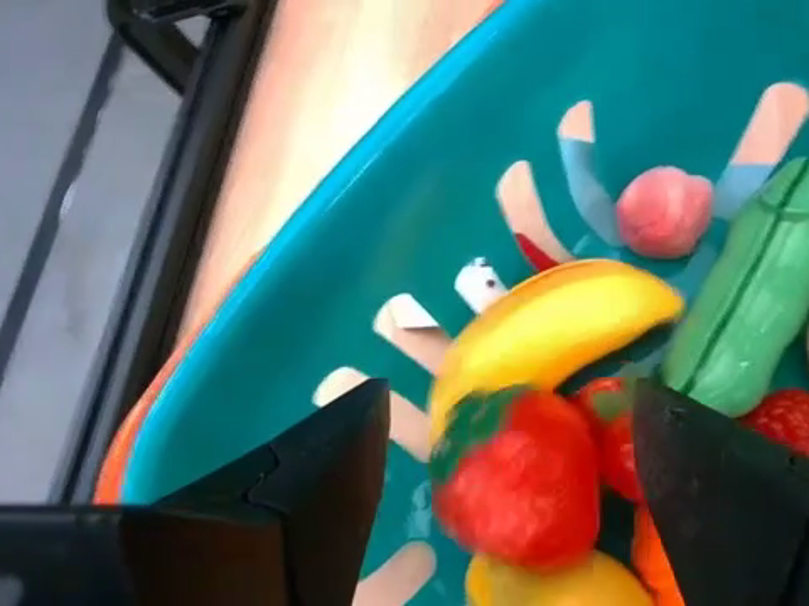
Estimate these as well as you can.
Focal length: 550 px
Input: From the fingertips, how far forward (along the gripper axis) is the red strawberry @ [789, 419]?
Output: 4.2 centimetres.
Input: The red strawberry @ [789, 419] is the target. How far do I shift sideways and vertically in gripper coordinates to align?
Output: Right 8.5 centimetres, down 2.9 centimetres.
